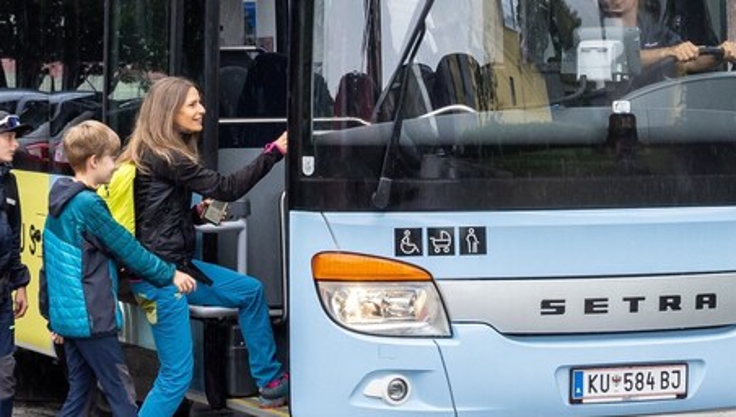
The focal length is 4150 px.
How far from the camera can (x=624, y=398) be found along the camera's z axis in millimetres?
16619

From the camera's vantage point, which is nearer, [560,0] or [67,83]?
[560,0]

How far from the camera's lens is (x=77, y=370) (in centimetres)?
1661

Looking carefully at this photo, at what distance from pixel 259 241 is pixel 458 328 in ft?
9.57

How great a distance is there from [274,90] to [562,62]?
2.18 meters

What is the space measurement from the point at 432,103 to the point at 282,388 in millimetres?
1569

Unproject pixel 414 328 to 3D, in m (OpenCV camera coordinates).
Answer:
(0.18, 0.47, 16.22)

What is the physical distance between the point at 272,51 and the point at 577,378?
2550mm

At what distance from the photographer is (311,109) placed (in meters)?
16.3

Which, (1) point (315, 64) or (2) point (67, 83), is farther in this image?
(2) point (67, 83)

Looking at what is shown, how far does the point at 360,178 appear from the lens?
53.2 feet

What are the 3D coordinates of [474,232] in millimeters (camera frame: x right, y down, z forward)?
(416, 92, 16225)

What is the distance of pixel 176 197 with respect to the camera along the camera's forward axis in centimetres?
1713

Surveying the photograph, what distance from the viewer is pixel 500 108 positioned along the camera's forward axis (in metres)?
16.3

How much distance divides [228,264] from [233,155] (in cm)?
57

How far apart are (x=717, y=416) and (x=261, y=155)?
715cm

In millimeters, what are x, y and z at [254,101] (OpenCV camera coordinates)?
(-505, -476, 18546)

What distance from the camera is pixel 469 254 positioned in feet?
53.2

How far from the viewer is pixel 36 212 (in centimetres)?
2064

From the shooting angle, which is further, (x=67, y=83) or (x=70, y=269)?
(x=67, y=83)

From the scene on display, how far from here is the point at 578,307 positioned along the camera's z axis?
53.8ft
